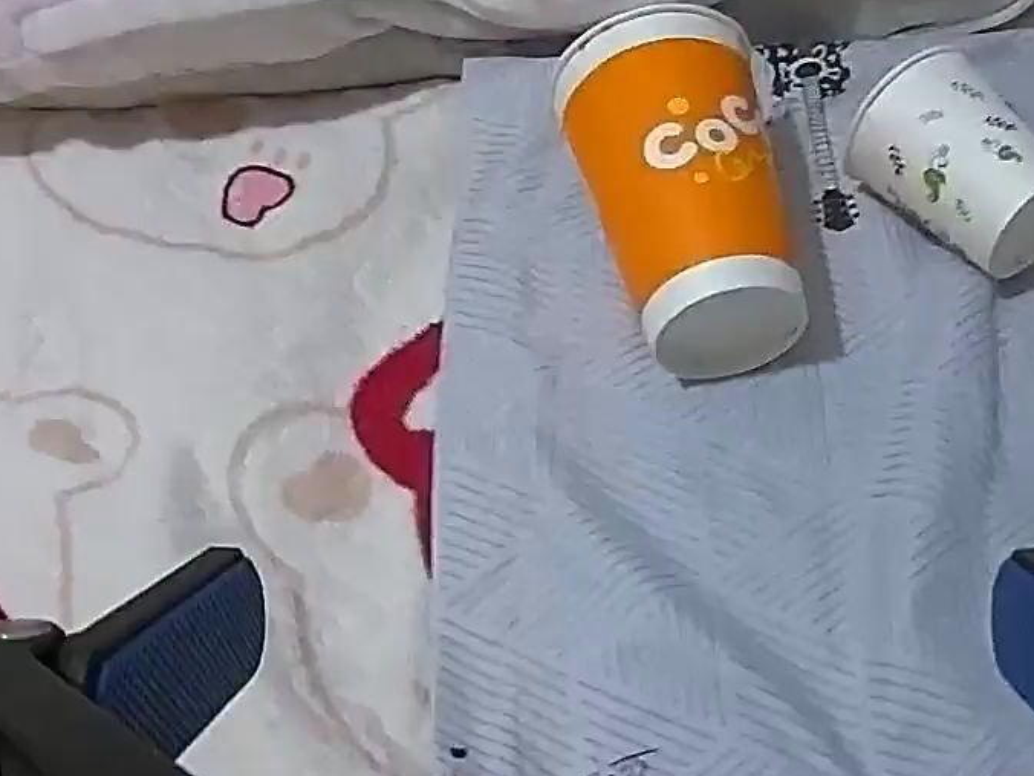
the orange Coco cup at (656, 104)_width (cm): 7.0
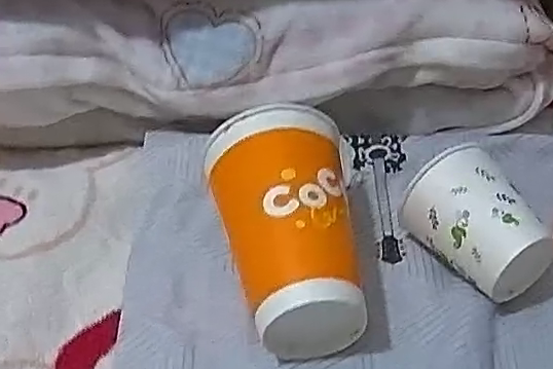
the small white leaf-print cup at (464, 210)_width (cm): 6.1
